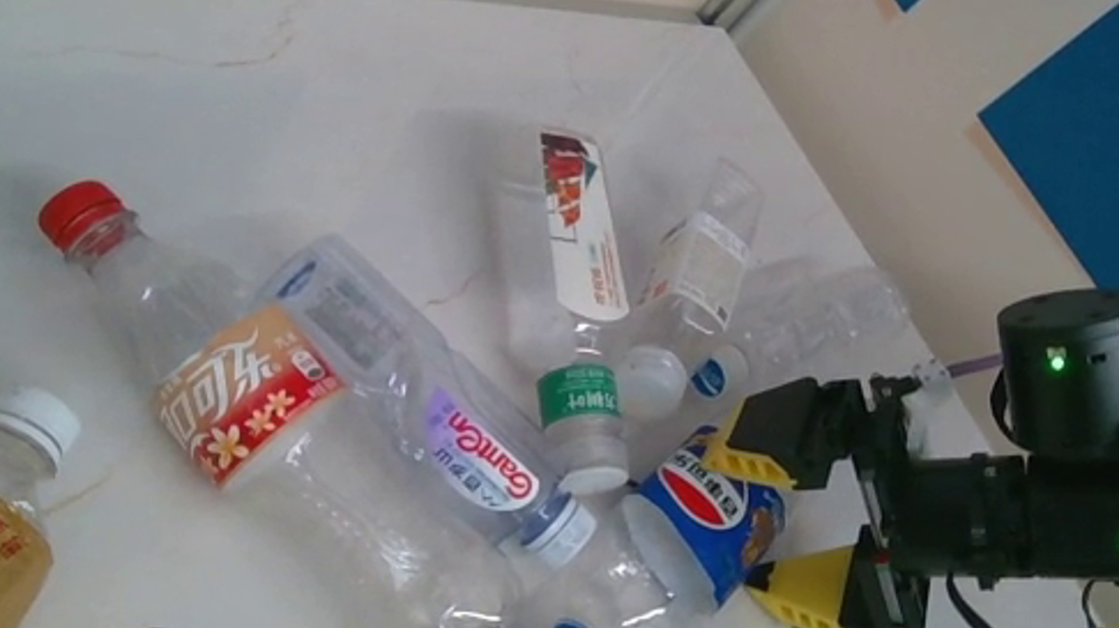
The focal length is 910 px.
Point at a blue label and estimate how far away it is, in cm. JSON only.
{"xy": [728, 521], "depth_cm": 46.1}
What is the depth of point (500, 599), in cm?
35.7
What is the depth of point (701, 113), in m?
0.746
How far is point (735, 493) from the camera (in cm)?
47.3
